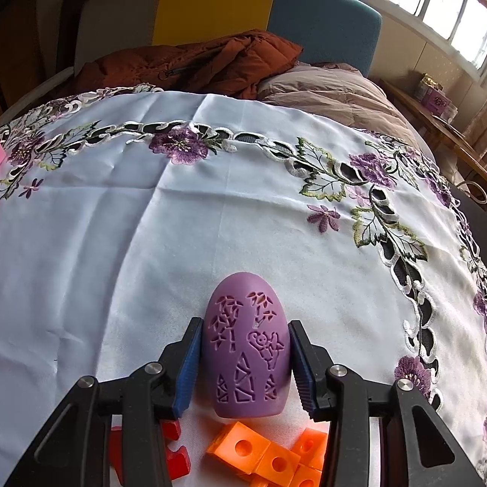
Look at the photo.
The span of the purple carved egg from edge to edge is 3.9 cm.
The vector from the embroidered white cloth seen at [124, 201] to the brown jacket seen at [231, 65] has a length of 43.8 cm.
